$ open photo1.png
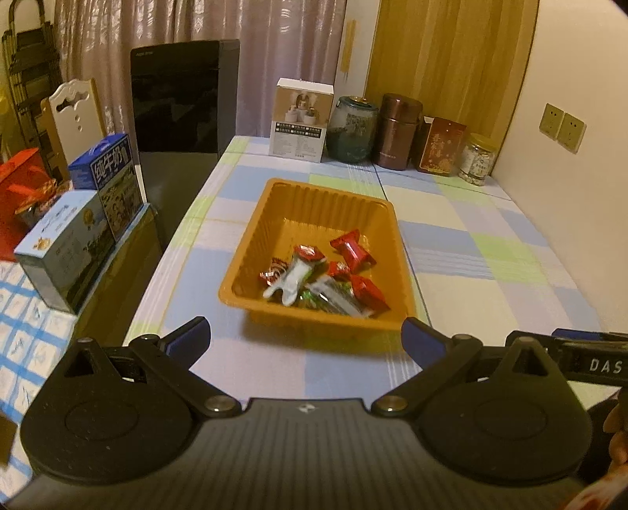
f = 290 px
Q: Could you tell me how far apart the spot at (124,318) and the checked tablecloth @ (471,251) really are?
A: 0.999 meters.
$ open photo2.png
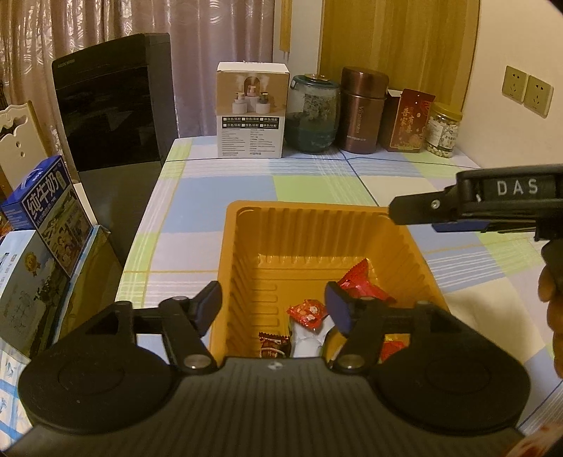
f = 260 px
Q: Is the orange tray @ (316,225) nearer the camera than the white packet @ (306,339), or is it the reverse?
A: The white packet.
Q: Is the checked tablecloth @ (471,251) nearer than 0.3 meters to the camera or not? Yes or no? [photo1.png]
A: No.
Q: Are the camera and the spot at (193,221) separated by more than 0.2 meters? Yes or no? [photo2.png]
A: Yes.
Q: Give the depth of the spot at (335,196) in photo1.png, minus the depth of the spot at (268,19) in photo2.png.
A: -0.547 meters.
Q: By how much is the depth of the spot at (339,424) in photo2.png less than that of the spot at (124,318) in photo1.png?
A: 0.776 meters.
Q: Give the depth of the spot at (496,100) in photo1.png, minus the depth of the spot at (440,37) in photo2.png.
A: 0.206 meters.
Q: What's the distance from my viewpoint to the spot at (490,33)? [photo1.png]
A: 0.548 meters.
